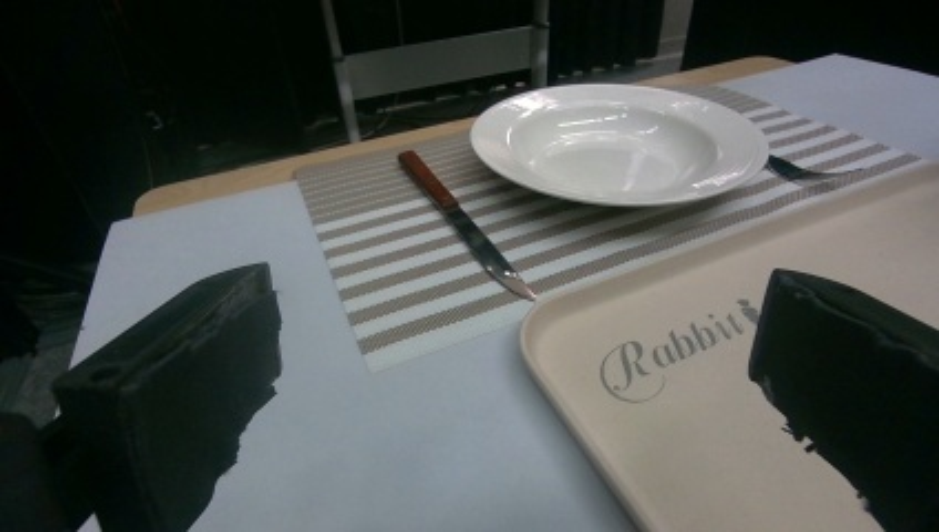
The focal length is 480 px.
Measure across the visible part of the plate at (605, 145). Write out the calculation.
Real span ~ 20.6 cm
Opposite edges: (472, 145), (767, 145)
Span in pixels = 767 - 472 = 295 px
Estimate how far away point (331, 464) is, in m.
0.201
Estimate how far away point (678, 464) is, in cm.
19.0
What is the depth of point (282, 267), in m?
0.309
